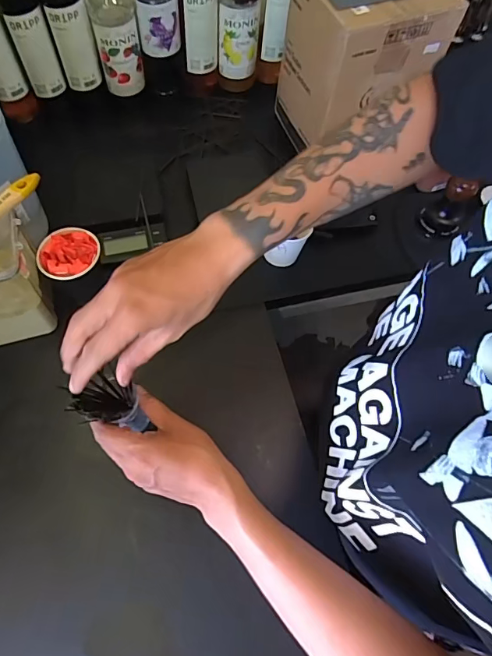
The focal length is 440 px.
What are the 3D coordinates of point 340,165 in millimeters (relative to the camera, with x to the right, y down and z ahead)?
(73, -135, 353)

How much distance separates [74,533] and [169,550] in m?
0.11

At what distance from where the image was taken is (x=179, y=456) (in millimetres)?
435

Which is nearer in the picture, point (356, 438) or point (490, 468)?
point (490, 468)

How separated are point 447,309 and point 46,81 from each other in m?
0.71

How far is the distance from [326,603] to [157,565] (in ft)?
0.68

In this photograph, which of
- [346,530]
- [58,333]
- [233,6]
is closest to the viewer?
[346,530]

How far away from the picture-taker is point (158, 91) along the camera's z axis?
0.76m

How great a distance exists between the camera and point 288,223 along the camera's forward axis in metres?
0.35

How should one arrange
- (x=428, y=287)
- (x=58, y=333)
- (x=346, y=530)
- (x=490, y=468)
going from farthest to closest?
(x=58, y=333) > (x=346, y=530) > (x=428, y=287) > (x=490, y=468)

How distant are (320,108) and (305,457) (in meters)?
0.48

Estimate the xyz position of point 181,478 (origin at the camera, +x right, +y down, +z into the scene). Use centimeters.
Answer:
(-6.8, 14.4, 43.7)

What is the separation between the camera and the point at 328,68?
1.873 feet

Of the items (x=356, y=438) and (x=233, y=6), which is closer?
(x=356, y=438)

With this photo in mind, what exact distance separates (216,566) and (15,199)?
0.47 metres

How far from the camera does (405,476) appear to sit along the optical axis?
0.31 m

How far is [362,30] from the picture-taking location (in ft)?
1.69

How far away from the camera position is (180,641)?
0.48m

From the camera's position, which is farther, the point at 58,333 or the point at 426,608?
the point at 58,333

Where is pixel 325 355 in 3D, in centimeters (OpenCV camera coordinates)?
(26.2, 8.4, 157.9)

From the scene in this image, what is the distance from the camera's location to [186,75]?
765 mm

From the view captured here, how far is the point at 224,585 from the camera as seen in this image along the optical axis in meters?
0.50

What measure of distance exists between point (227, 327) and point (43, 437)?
10.86 inches
